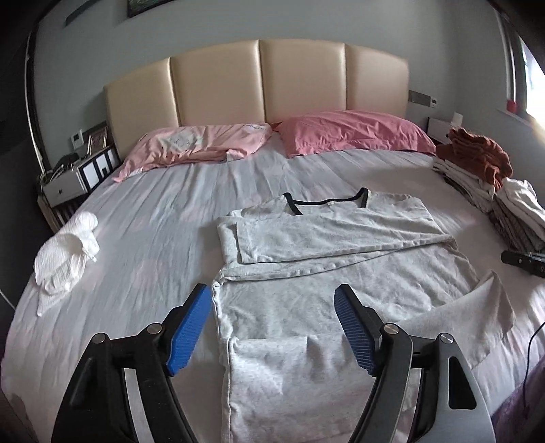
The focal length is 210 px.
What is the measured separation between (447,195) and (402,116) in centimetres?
91.8

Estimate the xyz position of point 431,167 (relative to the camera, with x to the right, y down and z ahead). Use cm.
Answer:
(60.0, -23.8, 59.9)

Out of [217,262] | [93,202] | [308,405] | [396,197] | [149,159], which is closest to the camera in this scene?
[308,405]

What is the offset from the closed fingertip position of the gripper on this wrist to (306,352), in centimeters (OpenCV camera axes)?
(3.6, 9.6, 6.6)

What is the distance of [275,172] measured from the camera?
1.966 feet

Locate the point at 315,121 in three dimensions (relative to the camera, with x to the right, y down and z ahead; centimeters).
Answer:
(17.7, -44.6, 76.1)

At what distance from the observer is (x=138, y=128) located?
90.0cm

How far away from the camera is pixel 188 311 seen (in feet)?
0.276

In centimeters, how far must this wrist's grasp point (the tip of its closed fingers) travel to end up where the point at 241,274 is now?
17.6

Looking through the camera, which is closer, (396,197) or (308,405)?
(308,405)

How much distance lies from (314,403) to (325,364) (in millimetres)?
48

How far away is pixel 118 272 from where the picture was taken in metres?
0.329

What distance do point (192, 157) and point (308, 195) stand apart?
497 mm

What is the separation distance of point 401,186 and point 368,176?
0.344 feet

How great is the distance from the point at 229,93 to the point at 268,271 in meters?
0.987

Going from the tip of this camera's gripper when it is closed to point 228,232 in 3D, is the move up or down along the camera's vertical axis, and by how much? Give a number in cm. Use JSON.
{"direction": "up", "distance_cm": 3.2}

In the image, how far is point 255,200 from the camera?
0.484 metres

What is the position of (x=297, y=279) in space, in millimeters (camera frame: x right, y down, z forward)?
(36, 72, 302)

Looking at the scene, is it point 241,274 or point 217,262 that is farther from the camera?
point 217,262

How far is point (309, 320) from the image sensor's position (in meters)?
0.248

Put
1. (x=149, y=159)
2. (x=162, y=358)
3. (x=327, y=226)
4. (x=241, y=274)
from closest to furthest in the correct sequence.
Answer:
(x=162, y=358)
(x=241, y=274)
(x=327, y=226)
(x=149, y=159)

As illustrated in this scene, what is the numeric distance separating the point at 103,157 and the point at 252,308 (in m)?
1.259

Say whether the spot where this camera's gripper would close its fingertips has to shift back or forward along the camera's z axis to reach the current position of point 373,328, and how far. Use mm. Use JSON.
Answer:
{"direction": "back", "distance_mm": 59}

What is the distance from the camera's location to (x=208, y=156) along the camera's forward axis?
2.336 feet

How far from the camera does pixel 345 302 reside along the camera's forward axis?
0.097 meters

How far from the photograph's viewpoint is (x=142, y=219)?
463mm

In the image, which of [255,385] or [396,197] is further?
[396,197]
